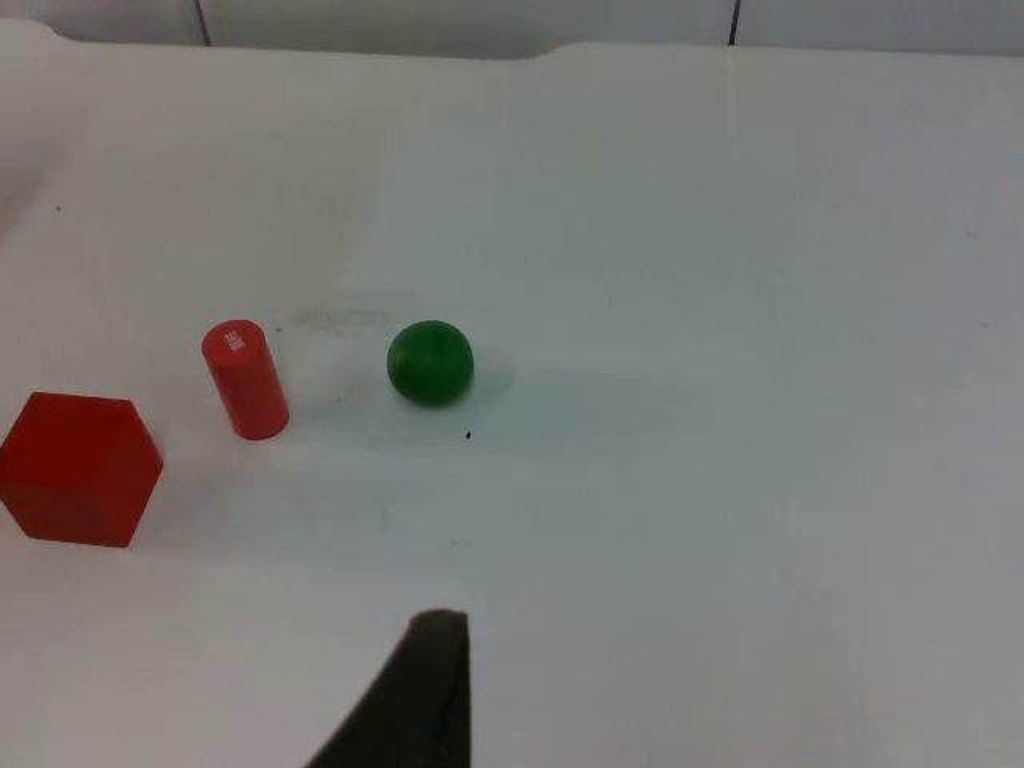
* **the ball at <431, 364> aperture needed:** 1.7 inches
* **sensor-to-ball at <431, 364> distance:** 19.1 inches
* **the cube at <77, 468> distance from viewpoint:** 16.7 inches
